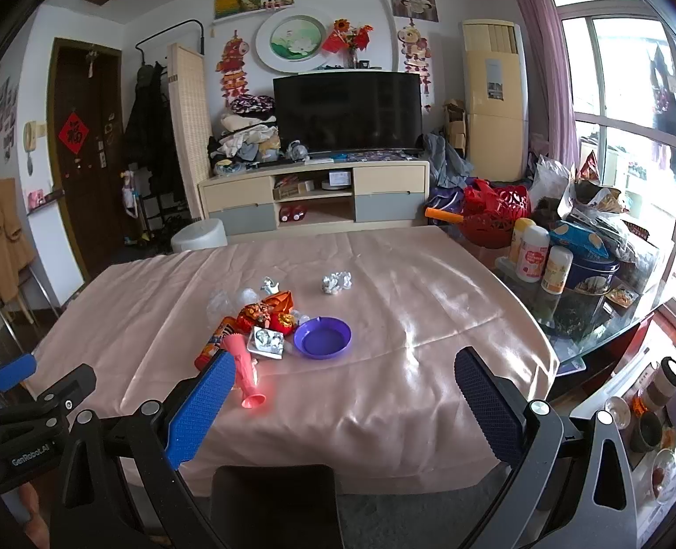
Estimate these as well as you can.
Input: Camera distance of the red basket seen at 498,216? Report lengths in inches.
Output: 19.7
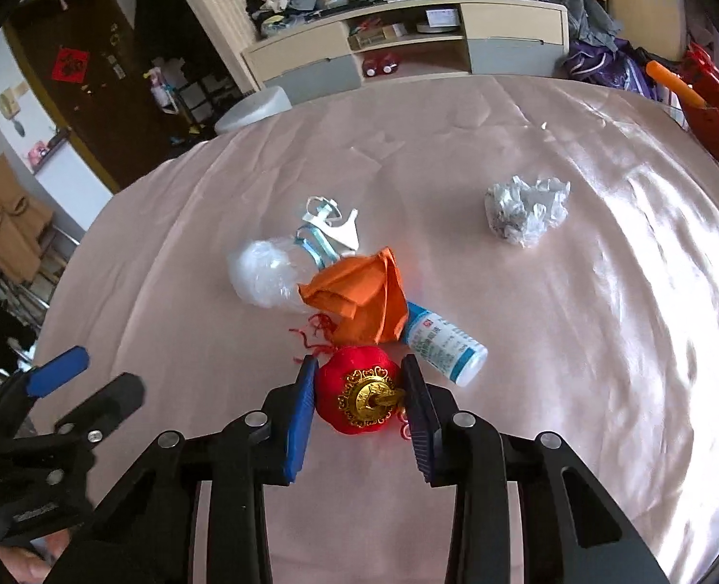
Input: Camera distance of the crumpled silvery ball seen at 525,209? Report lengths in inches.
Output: 5.0
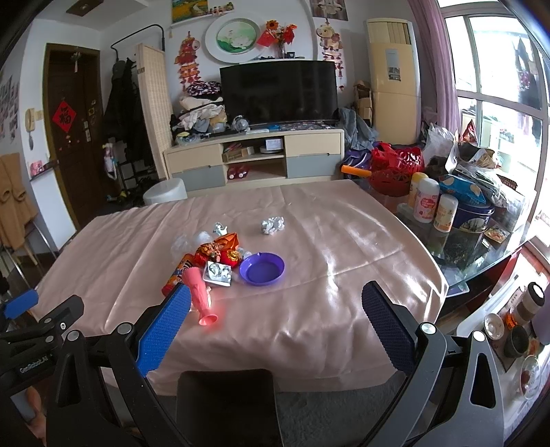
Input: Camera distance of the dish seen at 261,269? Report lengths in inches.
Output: 14.3
